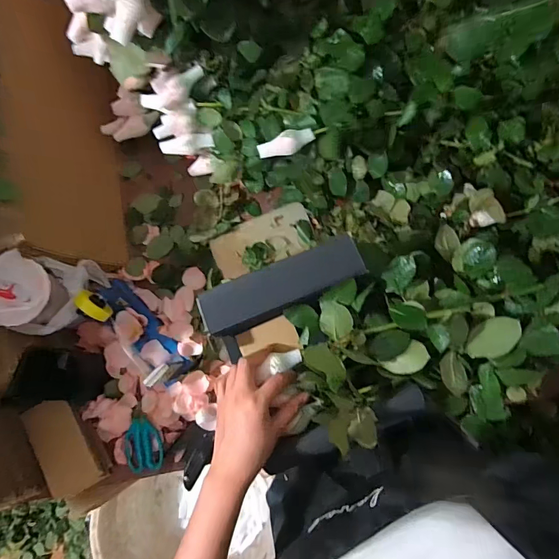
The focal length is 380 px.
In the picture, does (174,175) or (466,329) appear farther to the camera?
(174,175)

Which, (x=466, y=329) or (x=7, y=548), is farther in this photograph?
(x=7, y=548)

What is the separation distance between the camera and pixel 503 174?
61.2 cm

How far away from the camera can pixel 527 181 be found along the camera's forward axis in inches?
24.37

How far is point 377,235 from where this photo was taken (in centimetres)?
63.5

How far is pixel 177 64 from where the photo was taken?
550 mm

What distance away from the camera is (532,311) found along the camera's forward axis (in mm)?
469

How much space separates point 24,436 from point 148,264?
0.350 m

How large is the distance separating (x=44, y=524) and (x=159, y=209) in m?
1.468

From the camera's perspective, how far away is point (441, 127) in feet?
2.021

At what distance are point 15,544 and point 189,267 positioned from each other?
1.546 m

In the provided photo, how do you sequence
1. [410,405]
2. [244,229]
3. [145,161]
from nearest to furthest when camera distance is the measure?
[410,405], [244,229], [145,161]

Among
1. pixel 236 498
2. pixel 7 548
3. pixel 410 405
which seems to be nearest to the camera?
pixel 236 498

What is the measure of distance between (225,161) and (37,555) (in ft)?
5.613

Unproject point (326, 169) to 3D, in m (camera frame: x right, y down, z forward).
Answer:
(0.083, -0.194, 0.672)

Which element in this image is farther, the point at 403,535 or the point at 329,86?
the point at 329,86

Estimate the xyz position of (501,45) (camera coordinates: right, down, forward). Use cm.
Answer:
(36.2, -38.1, 62.2)

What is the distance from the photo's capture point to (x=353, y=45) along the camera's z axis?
1.884ft

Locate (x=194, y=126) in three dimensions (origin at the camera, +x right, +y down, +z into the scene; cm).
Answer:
(-13.6, -24.5, 61.2)

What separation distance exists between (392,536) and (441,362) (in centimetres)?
25.0

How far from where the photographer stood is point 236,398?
17.33 inches

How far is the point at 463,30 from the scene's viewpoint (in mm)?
354

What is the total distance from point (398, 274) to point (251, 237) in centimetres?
26.9
